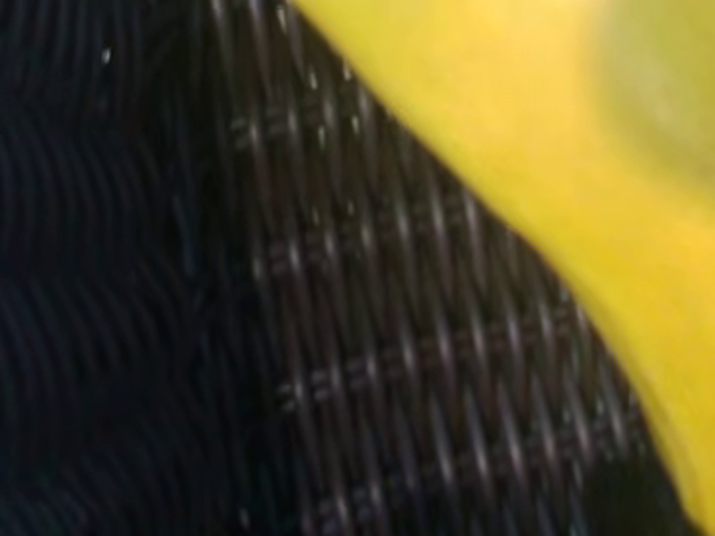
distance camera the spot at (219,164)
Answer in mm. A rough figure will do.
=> The spot at (219,164) sits about 159 millimetres away.
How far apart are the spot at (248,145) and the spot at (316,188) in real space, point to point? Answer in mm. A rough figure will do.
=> Roughly 13 millimetres.
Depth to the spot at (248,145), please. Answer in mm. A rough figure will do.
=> About 160 millimetres from the camera.
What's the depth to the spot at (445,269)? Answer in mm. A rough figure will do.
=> That's 166 millimetres.
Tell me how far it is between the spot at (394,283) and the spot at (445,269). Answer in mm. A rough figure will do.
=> Best guess: 9 millimetres.
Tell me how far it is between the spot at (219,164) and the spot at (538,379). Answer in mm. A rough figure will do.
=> ~64 millimetres
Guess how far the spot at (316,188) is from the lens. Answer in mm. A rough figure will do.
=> 162 millimetres from the camera.
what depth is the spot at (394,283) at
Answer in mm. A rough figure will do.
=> Looks like 164 millimetres.
